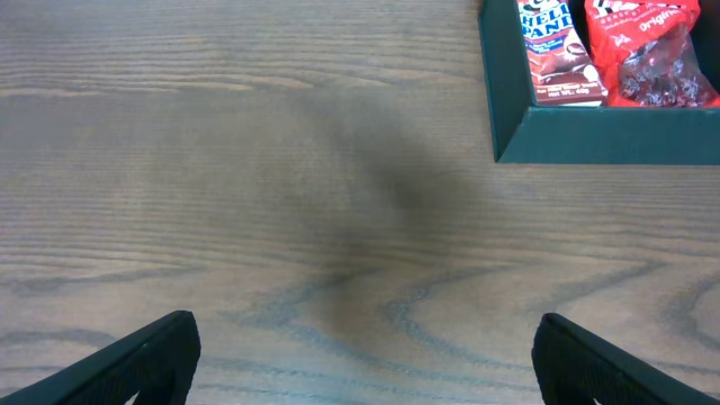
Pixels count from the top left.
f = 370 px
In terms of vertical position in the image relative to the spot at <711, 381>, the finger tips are further up.
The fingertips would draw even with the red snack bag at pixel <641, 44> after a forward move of 27.1 cm.
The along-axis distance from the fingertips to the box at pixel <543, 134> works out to 19.8 cm.
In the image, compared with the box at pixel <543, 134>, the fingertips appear lower.
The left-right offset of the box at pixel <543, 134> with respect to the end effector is 13.6 cm to the right.
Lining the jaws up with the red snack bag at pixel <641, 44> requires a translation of 24.1 cm to the right and 5.8 cm up.
